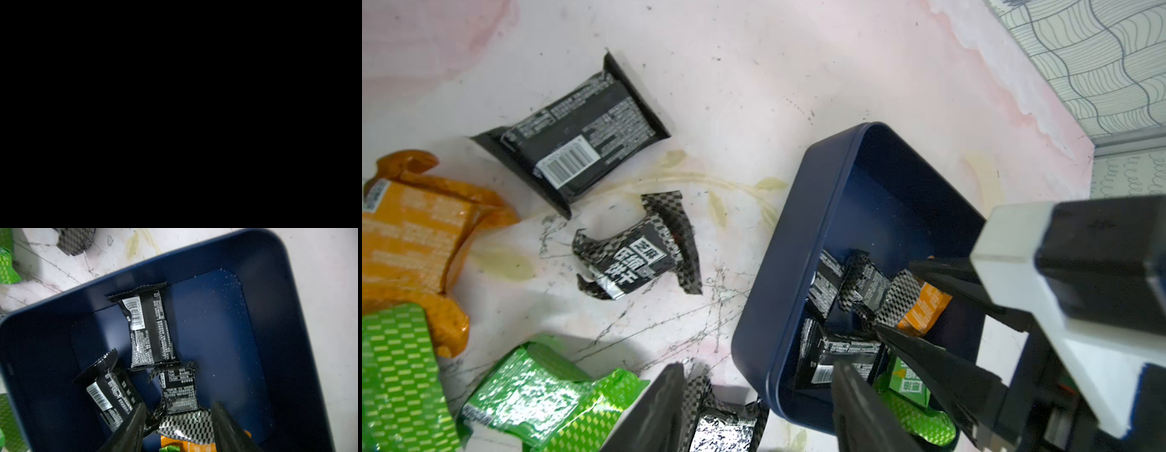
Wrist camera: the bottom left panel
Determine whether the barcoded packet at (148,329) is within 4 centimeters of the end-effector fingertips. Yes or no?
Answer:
no
